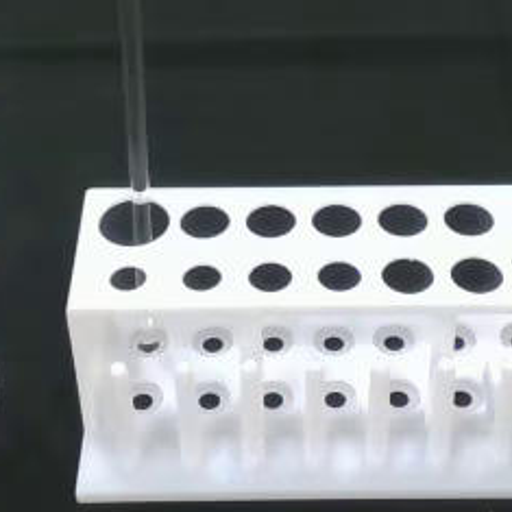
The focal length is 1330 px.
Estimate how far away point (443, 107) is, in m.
0.765
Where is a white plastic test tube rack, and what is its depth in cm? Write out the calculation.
Pixel: (308, 340)
Edges: (347, 189), (349, 498)
Size in the image = sqrt((349 - 347)^2 + (498 - 189)^2) = 309 px
True size ≈ 13.2 cm
Depth = focal length * true size / size in the image = 1330 * 13.2 / 309 = 56.8 cm
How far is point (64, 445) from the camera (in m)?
0.593
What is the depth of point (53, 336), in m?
0.639
